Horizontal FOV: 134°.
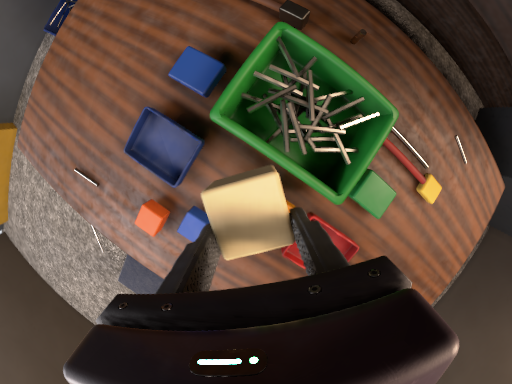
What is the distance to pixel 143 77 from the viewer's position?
16.80 inches

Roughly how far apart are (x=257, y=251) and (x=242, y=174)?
0.214ft

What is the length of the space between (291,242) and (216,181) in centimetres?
8.3

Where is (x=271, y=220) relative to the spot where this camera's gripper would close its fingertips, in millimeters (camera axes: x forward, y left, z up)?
(-23, -12, 10)

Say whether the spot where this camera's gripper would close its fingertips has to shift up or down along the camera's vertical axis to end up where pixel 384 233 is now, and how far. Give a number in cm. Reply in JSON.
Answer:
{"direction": "down", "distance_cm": 8.0}

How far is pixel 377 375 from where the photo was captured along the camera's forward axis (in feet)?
0.092

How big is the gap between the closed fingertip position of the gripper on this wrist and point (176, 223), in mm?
384

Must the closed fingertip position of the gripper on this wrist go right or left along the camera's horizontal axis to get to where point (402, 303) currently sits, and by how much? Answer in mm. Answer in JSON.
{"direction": "right", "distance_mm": 40}

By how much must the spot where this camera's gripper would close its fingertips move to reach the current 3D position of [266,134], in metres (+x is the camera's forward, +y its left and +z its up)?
(0.255, -0.022, 0.149)

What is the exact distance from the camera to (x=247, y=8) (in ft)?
1.265

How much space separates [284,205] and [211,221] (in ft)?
0.183

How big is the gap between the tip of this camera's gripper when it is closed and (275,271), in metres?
0.399

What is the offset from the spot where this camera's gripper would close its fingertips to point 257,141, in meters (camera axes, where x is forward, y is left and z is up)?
(0.163, -0.003, 0.112)

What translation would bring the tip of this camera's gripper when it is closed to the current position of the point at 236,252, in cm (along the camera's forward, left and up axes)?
(-1.6, 1.4, -1.6)

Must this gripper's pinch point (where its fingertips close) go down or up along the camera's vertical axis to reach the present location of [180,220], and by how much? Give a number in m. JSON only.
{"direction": "down", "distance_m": 0.038}

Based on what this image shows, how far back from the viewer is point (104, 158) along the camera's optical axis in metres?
0.474

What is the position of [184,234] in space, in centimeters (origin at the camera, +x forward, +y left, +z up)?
(46.3, 15.9, -9.4)

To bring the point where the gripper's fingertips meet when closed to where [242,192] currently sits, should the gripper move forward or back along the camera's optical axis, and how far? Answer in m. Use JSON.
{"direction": "back", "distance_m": 0.027}

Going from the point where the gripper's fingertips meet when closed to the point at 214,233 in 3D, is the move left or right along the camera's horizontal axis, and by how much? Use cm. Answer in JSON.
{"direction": "left", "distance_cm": 3.1}

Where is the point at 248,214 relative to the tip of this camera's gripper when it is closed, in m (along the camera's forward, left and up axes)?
(-0.024, 0.005, 0.015)
